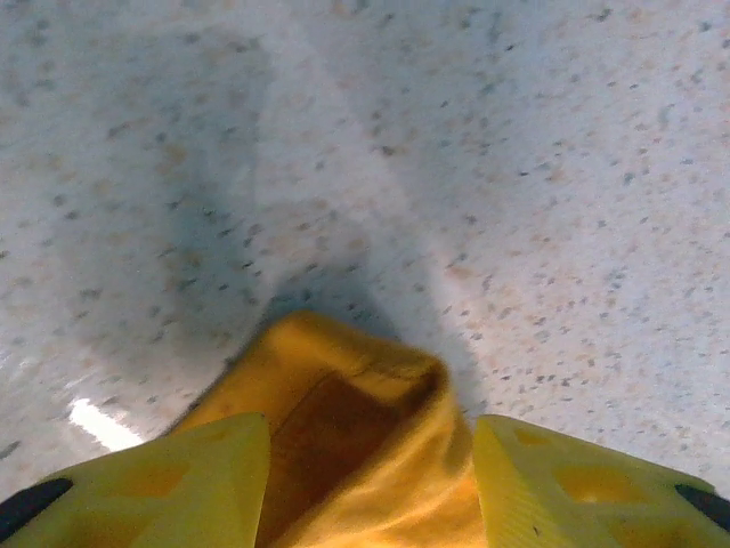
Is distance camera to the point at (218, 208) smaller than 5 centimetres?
no
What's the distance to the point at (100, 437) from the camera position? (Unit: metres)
0.100 metres
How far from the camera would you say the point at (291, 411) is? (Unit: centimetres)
11.0 centimetres
